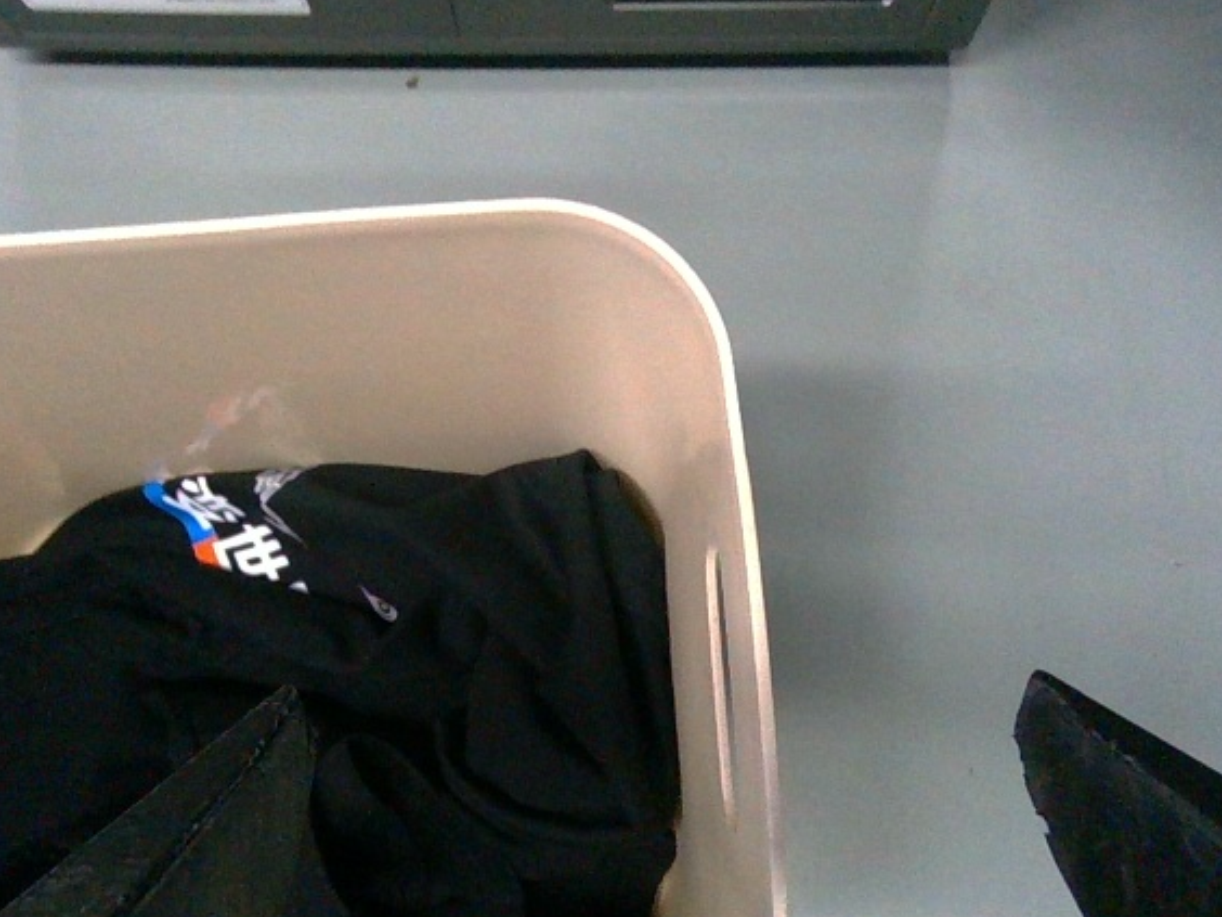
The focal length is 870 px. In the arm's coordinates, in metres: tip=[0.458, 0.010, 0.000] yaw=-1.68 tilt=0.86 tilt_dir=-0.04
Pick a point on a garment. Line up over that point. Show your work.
Garment: pixel (419, 670)
Where the gripper would land: (634, 774)
Error right in the image ≈ -0.093 m
Error up in the image ≈ 0.043 m
Image right, in the arm's axes = (cos(yaw), sin(yaw)) = (cos(-1.68), sin(-1.68)) = (-0.109, -0.994)
Image up, in the arm's axes = (-sin(yaw), cos(yaw)) = (0.994, -0.109)
Move = error right * image right + error up * image up = -0.093 * (-0.109, -0.994) + 0.043 * (0.994, -0.109) = (0.053, 0.088) m
Target = tip + move = (0.458, 0.010) + (0.053, 0.088) = (0.511, 0.098) m
Length of the move = sqrt(0.053^2 + 0.088^2) = 0.103 m
Already lined up (within 0.02 m)? 0.103 >= 0.02, so no
